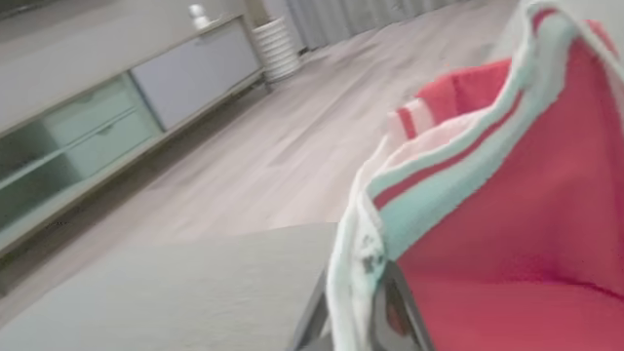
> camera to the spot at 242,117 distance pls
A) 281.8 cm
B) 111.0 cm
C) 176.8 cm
A) 281.8 cm
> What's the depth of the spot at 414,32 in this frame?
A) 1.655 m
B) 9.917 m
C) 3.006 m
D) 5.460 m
C) 3.006 m
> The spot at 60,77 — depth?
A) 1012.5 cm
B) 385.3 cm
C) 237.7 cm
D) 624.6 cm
C) 237.7 cm
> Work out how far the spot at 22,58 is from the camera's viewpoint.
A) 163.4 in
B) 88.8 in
B) 88.8 in
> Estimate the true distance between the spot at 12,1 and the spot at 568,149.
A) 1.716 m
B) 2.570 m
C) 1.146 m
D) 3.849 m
B) 2.570 m
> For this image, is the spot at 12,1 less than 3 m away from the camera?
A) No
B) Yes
B) Yes
